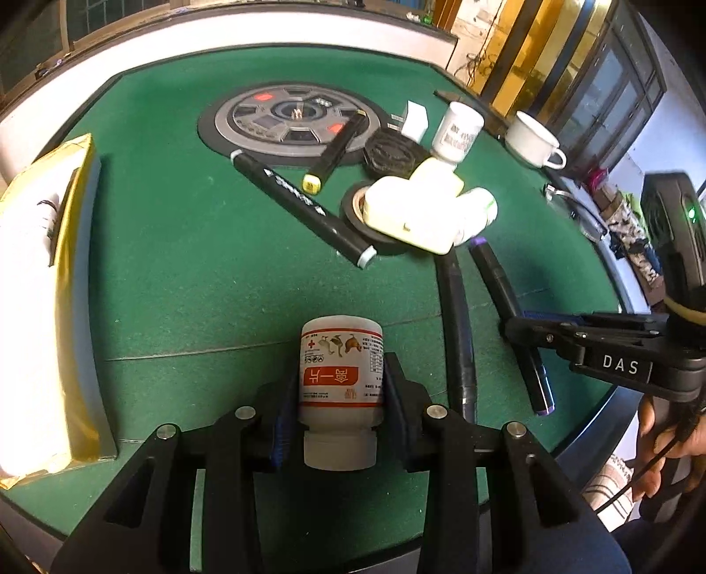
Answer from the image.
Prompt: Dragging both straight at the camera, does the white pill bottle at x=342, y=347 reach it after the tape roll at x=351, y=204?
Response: No.

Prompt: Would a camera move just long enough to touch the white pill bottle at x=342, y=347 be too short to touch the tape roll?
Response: Yes.

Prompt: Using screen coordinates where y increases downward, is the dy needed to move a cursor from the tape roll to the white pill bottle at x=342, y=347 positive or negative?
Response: Positive.

